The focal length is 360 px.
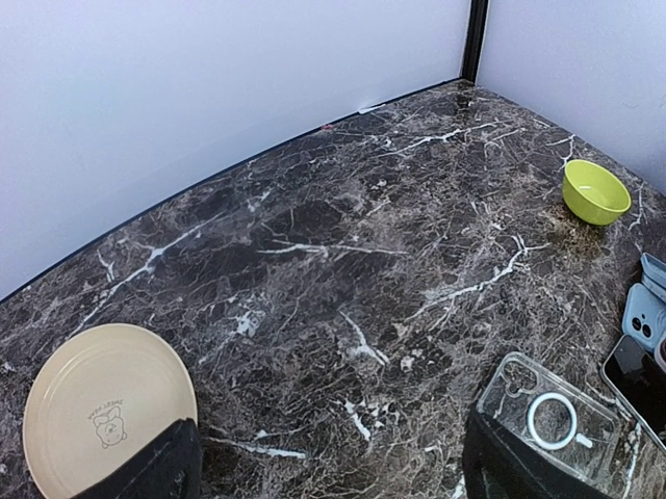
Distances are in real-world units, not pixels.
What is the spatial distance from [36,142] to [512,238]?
60.2 cm

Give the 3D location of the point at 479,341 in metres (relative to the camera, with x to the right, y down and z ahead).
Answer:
(0.150, 0.088, 0.319)

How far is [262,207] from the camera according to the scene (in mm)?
455

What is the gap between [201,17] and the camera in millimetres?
371

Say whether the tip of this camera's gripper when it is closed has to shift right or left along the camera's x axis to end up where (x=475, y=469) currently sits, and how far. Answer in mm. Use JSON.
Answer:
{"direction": "right", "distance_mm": 40}

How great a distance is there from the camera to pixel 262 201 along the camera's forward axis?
18.23 inches

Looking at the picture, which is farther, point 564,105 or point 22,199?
point 564,105

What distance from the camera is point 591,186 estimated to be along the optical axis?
43.3cm

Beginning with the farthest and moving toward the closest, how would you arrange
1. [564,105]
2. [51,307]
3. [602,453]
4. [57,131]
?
[564,105]
[51,307]
[57,131]
[602,453]

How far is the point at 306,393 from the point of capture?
11.66 inches

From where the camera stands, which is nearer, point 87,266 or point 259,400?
point 259,400

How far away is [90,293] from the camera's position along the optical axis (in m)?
0.372

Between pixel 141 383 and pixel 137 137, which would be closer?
pixel 141 383

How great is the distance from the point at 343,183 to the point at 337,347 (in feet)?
0.783

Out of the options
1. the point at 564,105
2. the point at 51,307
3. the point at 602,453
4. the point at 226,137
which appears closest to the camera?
the point at 602,453

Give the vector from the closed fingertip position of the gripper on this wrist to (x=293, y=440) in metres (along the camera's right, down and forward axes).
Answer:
(-0.028, 0.103, 0.176)

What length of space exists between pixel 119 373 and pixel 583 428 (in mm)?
450

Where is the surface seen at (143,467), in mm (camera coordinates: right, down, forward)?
(-40, 48, 62)

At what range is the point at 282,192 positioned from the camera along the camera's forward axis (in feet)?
1.546

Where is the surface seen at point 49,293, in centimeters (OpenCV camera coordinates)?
(-36.3, 5.6, 37.3)

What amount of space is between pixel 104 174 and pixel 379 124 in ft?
1.449

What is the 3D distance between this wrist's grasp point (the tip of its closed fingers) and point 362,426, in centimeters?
20.6

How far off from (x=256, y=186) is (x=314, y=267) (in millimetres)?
166

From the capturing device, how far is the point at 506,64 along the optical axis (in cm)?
69.6

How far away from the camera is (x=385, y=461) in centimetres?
25.3

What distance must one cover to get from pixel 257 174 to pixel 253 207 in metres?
0.071

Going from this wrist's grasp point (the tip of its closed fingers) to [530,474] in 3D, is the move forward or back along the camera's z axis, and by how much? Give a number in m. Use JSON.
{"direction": "back", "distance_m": 0.036}
